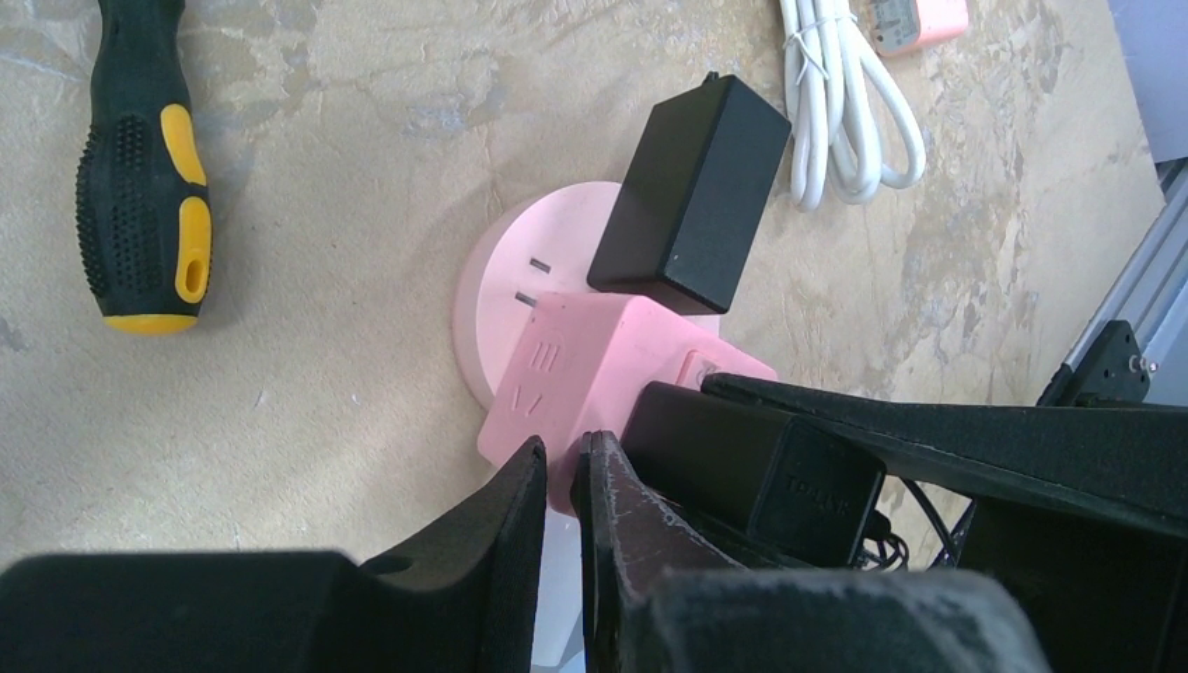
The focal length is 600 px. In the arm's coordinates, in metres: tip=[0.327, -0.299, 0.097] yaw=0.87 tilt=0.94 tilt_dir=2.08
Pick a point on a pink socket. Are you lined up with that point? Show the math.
Pink socket: pixel (561, 365)
Going straight down, the gripper lands at: (480, 408)
Error right in the picture ~ 0.003 m
Error up in the picture ~ 0.018 m
Picture right, in the arm's axes = (cos(yaw), sin(yaw)) = (cos(0.87), sin(0.87)) = (0.645, 0.764)
Picture up, in the arm's axes = (-sin(yaw), cos(yaw)) = (-0.764, 0.645)
Move = error right * picture right + error up * picture up = 0.003 * (0.645, 0.764) + 0.018 * (-0.764, 0.645) = (-0.012, 0.014) m
New position = tip + move = (0.327, -0.299) + (-0.012, 0.014) = (0.315, -0.285) m
Distance to move = sqrt((-0.012)**2 + 0.014**2) = 0.018 m
Lined up (within 0.02 m)? 0.018 < 0.02, so yes
